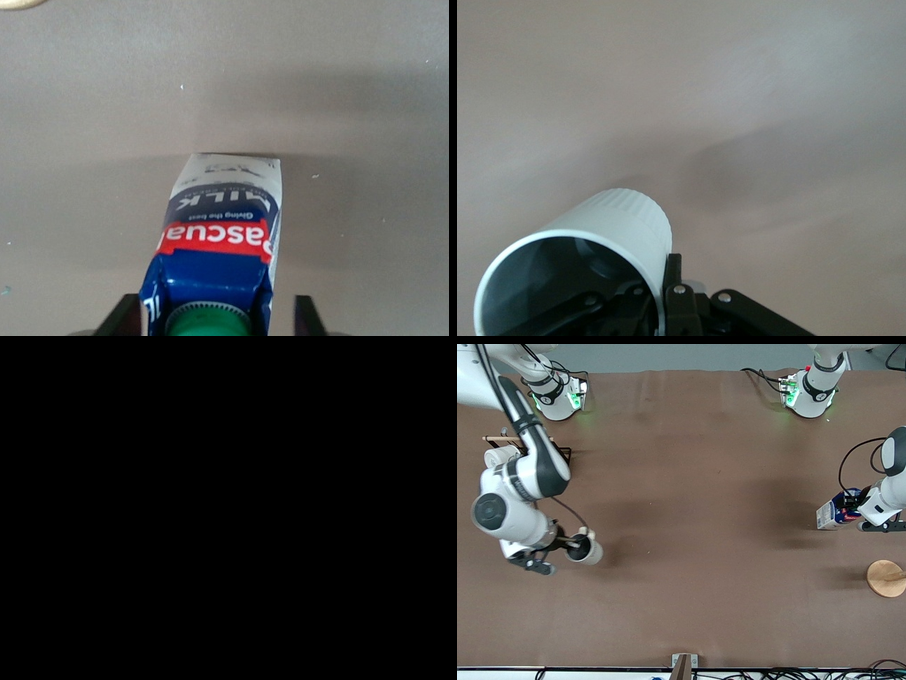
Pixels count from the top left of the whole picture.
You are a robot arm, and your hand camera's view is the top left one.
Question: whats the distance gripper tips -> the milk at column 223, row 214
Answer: 5.6 cm

